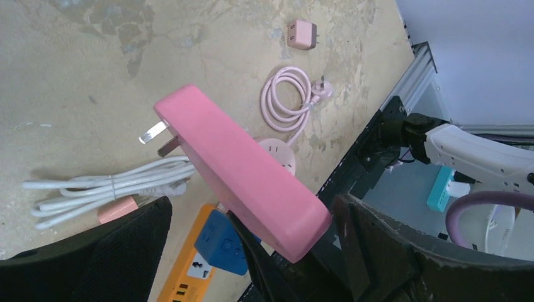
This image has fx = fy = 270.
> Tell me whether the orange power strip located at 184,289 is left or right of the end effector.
left
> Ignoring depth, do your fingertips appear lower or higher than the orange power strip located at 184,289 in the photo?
higher
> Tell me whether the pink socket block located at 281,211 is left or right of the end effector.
right
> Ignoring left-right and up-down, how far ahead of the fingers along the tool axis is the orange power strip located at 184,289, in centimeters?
2.7 centimeters
